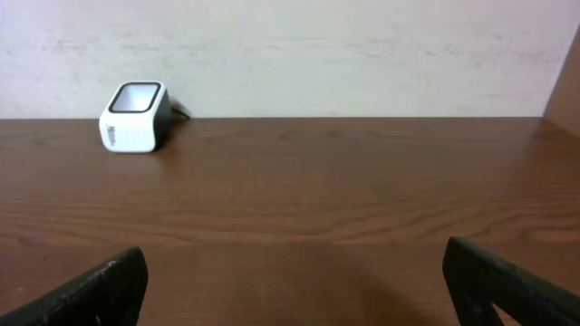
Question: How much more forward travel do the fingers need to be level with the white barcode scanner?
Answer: 375 millimetres.

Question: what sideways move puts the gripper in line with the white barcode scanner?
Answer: 240 millimetres to the left.

